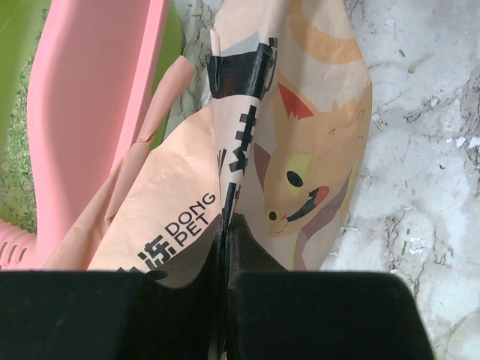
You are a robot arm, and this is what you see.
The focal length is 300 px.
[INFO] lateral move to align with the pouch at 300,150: Right: 4 centimeters
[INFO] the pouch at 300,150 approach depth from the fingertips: 4 centimeters
